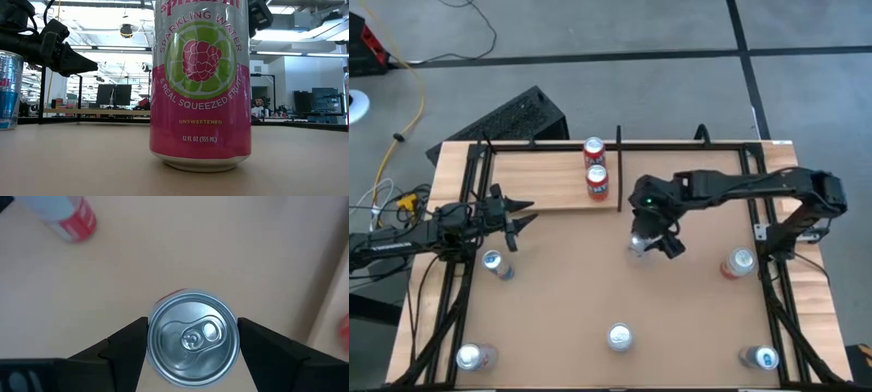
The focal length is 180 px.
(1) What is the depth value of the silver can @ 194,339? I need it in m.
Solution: 0.096 meters
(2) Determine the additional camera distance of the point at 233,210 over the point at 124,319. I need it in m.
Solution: 0.055 meters
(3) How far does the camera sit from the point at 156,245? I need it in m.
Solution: 0.296 meters
